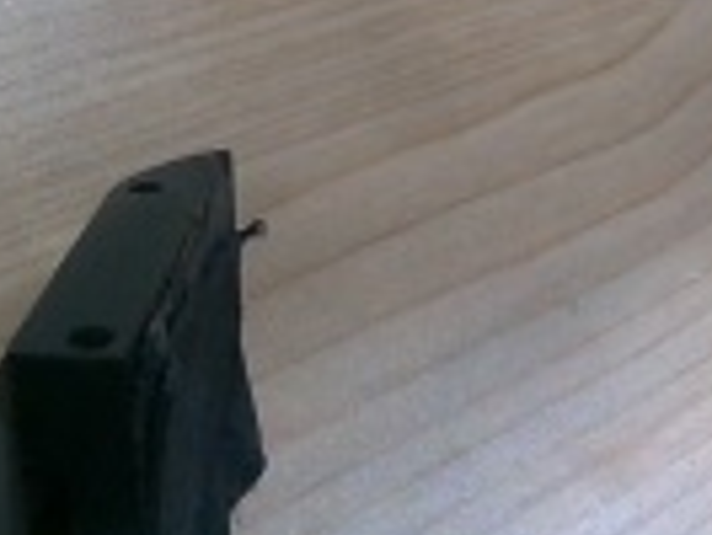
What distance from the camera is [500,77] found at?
14.7cm

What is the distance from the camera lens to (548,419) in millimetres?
151

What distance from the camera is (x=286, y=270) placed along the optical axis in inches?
5.36

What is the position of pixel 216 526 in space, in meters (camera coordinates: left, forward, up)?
(0.011, 0.093, -0.020)

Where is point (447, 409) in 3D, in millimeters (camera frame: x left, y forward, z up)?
(-11, 145, -18)

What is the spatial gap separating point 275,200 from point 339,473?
0.110 feet

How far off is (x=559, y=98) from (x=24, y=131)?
6.8cm

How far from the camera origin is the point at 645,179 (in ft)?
0.51

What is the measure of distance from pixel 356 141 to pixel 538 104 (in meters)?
0.03

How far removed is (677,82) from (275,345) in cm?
6.7

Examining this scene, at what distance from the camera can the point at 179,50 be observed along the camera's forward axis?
130mm

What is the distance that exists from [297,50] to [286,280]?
0.03 m

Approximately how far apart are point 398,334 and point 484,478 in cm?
2.2

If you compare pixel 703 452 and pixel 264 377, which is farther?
pixel 703 452

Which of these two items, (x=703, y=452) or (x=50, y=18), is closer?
(x=50, y=18)

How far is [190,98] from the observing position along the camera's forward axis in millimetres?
131

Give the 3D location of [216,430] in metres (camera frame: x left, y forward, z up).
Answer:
(0.011, 0.092, -0.013)

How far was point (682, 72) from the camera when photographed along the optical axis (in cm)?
15.8

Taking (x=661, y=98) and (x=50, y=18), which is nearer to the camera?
(x=50, y=18)

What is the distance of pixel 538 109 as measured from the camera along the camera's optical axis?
149 mm

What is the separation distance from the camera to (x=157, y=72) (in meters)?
0.13
